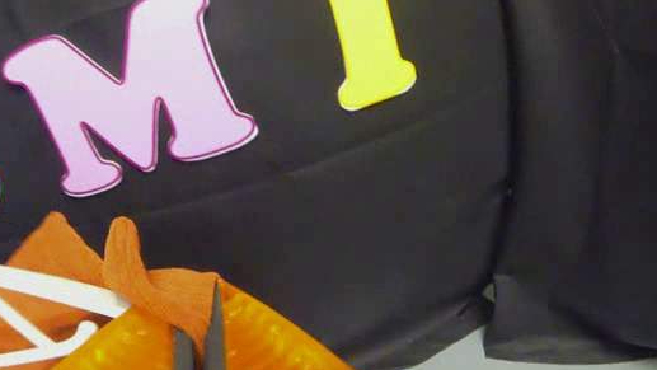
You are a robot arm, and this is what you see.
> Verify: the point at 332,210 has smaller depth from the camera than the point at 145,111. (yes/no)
No
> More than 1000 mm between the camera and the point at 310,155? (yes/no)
No
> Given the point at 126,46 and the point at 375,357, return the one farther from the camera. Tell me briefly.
The more distant is the point at 375,357.
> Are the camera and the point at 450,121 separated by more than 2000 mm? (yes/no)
No
